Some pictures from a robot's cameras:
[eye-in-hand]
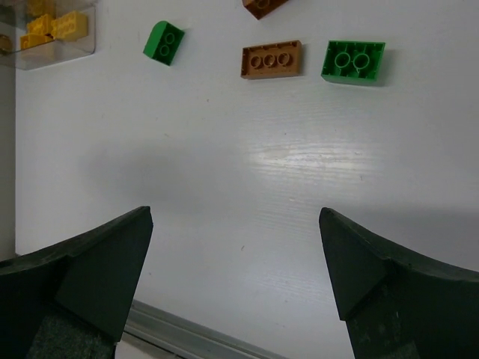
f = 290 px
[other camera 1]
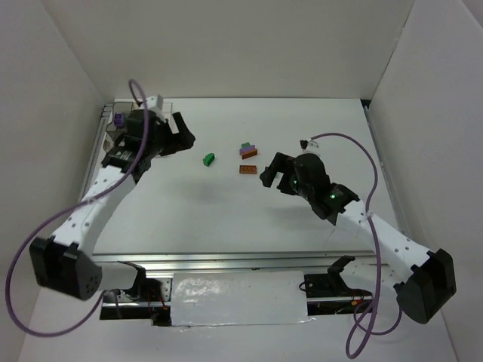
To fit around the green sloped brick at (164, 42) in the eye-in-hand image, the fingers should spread 3.6 centimetres.
